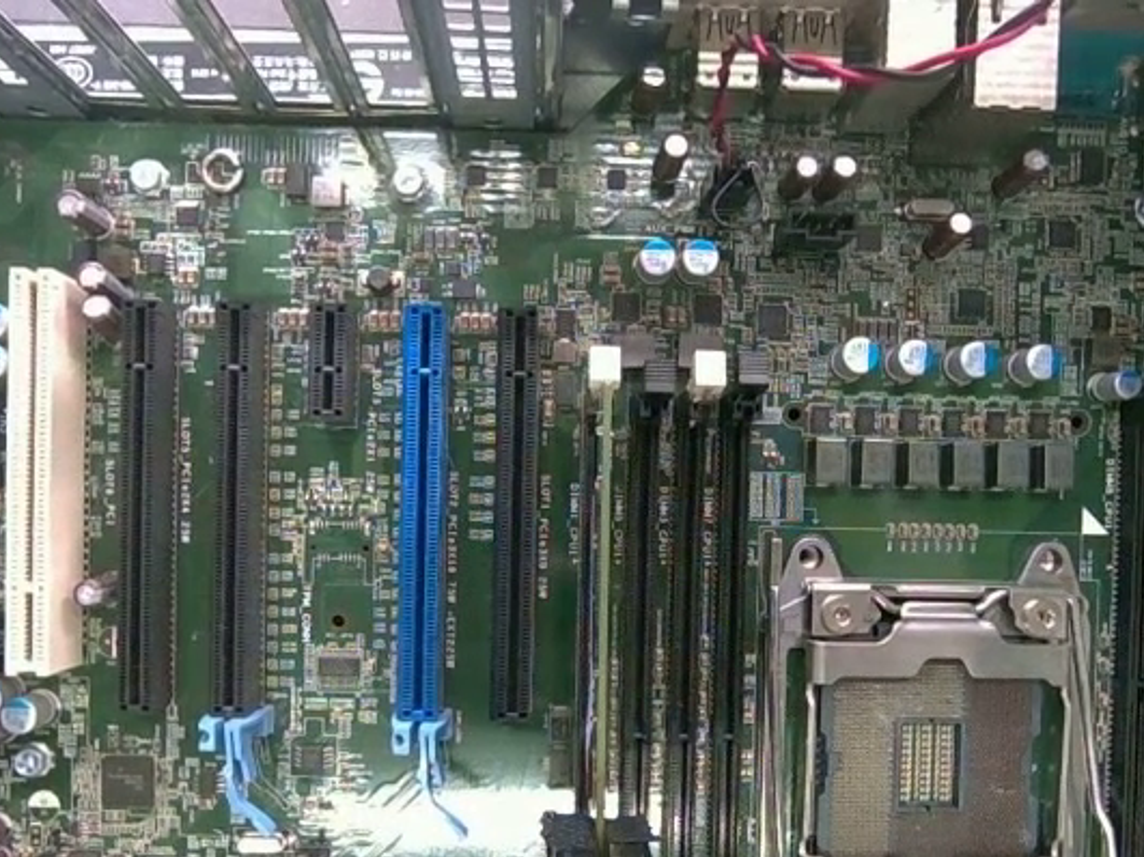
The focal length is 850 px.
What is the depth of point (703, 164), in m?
0.192
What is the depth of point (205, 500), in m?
0.191
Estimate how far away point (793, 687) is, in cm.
19.3
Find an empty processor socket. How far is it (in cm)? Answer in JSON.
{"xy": [938, 743], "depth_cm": 19.3}
